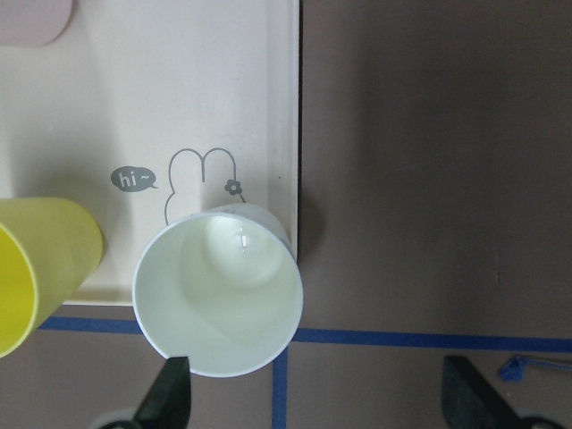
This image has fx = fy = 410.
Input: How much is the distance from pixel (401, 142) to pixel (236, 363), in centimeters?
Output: I'd say 15.7 centimeters.
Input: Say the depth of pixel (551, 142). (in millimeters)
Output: 246 millimeters.
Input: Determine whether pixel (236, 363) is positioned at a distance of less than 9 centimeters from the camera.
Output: no
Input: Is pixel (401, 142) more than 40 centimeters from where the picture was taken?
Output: no
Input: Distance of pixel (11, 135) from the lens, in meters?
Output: The depth is 0.257 meters.
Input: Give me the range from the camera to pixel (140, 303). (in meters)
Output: 0.188 meters.
